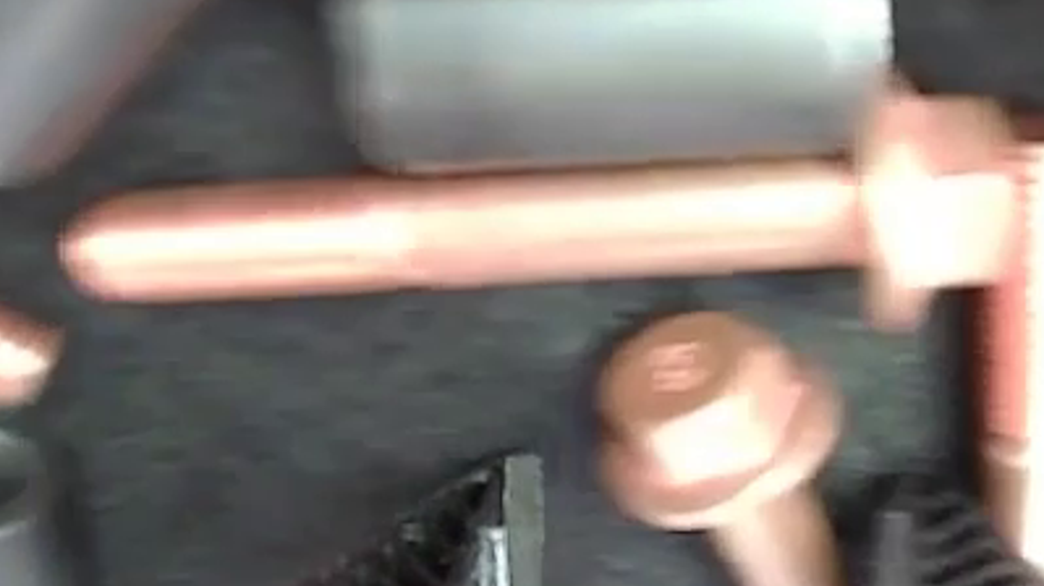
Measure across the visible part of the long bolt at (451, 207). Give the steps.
True span ≈ 8.6 cm
Opposite edges: (98, 207), (1008, 207)
Apparent span = 1008 − 98 = 910 px
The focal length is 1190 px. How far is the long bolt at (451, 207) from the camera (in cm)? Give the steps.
Distance from the camera = focal length × true span ÷ apparent span = 1190 × 8.6 ÷ 910 = 11.2 cm
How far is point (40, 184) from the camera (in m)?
0.123
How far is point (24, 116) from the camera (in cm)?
10.1
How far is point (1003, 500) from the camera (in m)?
0.125
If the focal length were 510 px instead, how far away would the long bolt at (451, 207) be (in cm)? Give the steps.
Distance from the camera = focal length × true span ÷ apparent span = 510 × 8.6 ÷ 910 = 4.8 cm
